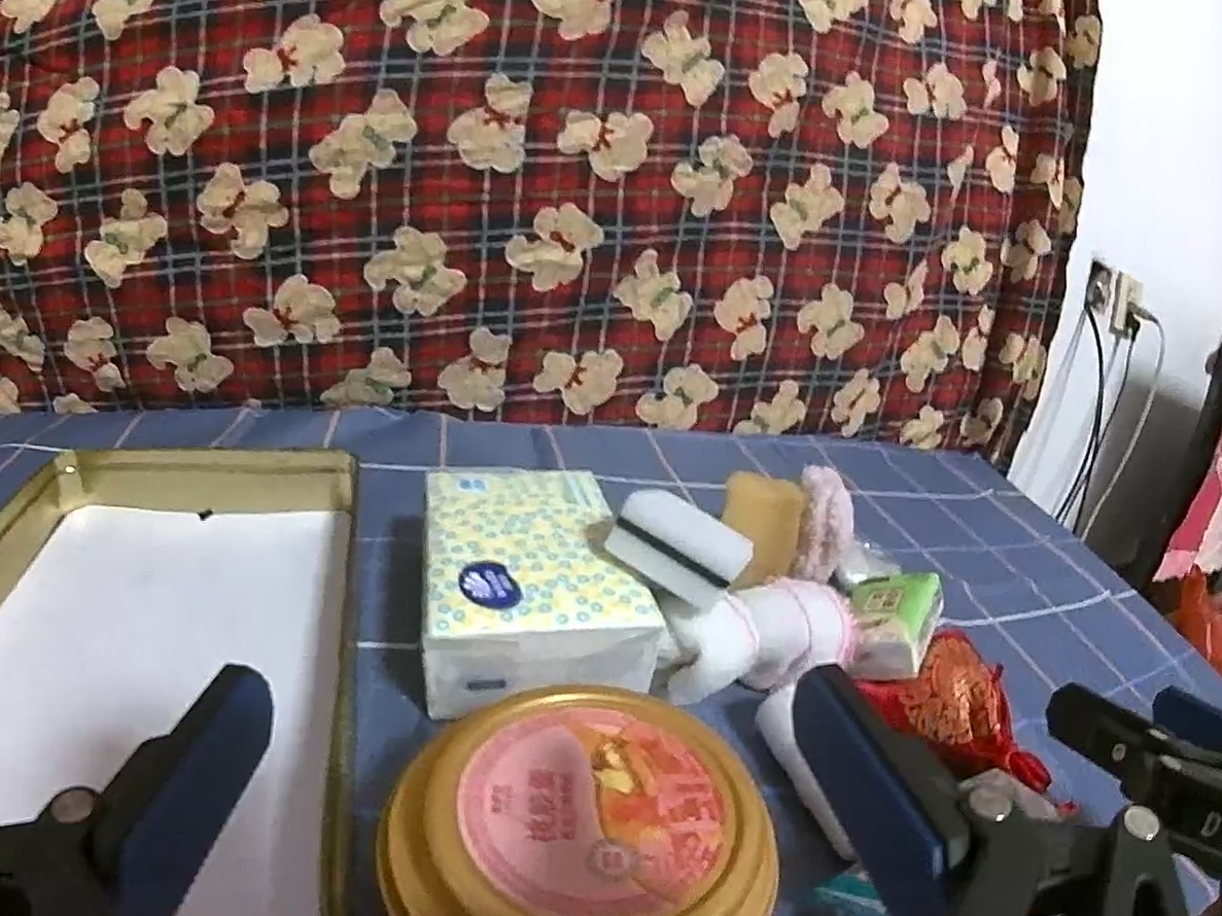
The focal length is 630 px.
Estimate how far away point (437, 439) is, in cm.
47.5
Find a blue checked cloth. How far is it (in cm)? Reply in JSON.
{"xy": [1031, 597], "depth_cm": 35.9}
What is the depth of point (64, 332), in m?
0.42
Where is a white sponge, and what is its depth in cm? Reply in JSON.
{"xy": [670, 541], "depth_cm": 24.2}
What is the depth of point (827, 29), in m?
0.39
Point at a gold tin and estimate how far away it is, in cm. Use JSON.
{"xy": [579, 848], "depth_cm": 14.2}
